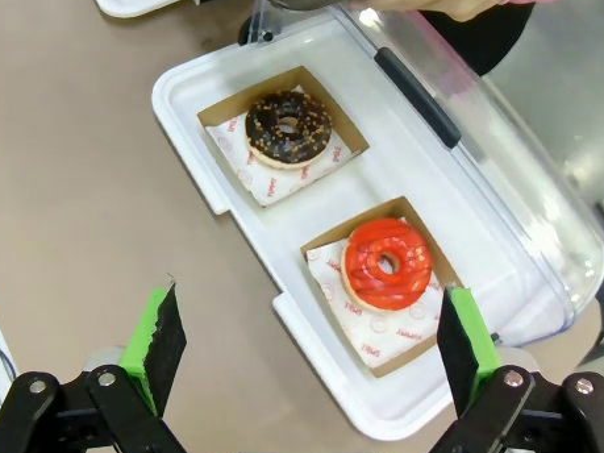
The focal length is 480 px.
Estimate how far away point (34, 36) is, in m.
0.549
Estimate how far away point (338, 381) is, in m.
0.403
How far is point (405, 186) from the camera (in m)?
0.531
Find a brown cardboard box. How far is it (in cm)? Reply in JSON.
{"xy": [398, 208], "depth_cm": 48.7}
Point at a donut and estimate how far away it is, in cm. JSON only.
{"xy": [383, 241], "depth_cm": 45.6}
